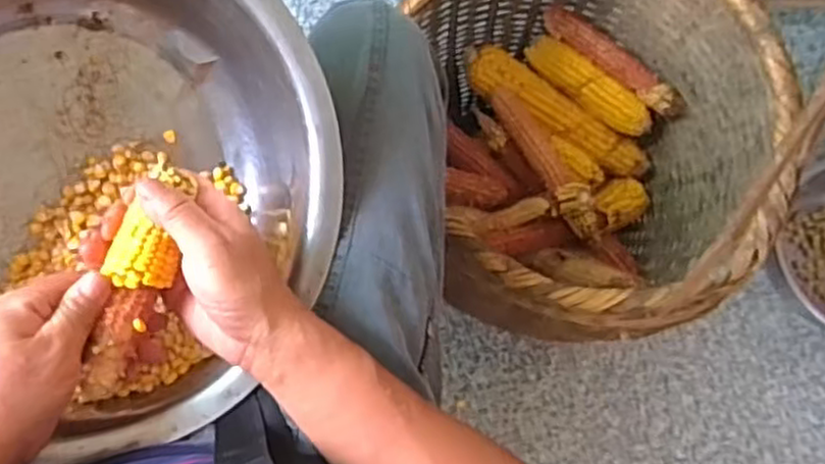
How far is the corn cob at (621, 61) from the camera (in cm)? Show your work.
Edge pixels: (547, 9), (681, 110)
Physical size ≈ 19.0 cm
Size in the image = √((681 − 547)² + (110 − 9)²) = 168 px
Focal length ≈ 740 px
Distance = focal length × physical size / size in the image = 740 × 19.0 / 168 = 83.7 cm
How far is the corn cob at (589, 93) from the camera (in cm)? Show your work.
Edge pixels: (532, 43), (650, 131)
Physical size ≈ 17.1 cm
Size in the image = √((650 − 532)² + (131 − 43)²) = 147 px
Distance = focal length × physical size / size in the image = 740 × 17.1 / 147 = 86.1 cm
